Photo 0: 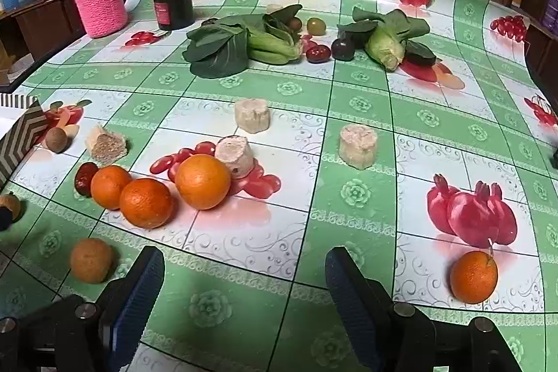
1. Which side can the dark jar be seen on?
left
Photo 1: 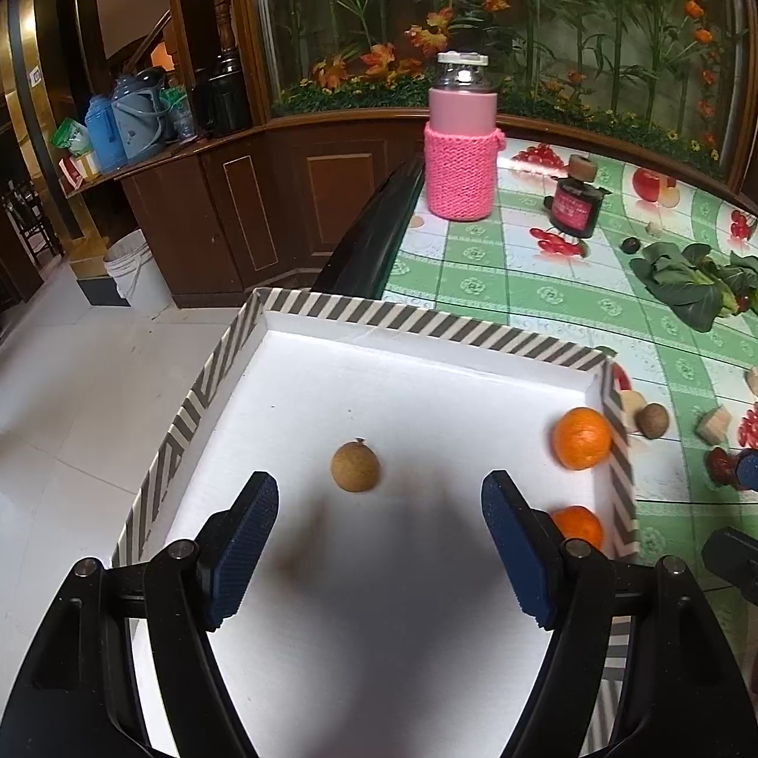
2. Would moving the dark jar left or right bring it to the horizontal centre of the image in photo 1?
left
